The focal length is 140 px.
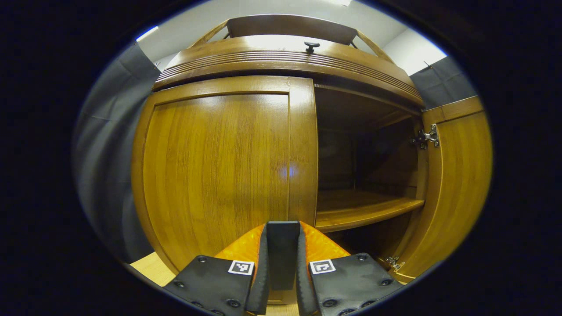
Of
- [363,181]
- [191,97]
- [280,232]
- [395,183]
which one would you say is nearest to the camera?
[280,232]

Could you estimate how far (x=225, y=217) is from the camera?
0.132 metres

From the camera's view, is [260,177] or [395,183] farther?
[395,183]

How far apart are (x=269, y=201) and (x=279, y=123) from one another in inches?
3.72

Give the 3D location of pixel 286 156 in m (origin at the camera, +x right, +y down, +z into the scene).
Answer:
(0.006, -0.004, 0.144)

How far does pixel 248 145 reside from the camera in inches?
5.56

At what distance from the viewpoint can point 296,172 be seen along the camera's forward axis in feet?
0.469

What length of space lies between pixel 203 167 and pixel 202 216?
64 millimetres

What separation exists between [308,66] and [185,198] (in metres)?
0.246

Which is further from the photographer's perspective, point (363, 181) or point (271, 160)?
point (363, 181)

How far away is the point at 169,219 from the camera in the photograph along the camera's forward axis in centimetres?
12.4

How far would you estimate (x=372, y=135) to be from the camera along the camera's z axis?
1.267 feet

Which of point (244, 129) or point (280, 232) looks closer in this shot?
point (280, 232)

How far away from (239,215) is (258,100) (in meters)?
0.146

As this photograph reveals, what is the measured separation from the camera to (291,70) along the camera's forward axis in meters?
0.149

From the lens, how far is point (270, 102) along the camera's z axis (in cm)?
14.7

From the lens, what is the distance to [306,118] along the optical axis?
0.149m

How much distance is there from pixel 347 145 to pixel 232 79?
469 millimetres

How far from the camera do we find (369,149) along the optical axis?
409 millimetres

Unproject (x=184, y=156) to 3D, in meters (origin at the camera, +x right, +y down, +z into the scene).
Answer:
(-0.109, -0.004, 0.134)

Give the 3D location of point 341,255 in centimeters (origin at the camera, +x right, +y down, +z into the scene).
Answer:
(4.3, 7.6, 7.0)

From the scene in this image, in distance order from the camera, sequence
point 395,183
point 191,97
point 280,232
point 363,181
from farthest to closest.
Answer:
1. point 363,181
2. point 395,183
3. point 191,97
4. point 280,232

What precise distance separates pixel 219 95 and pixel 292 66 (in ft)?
0.342
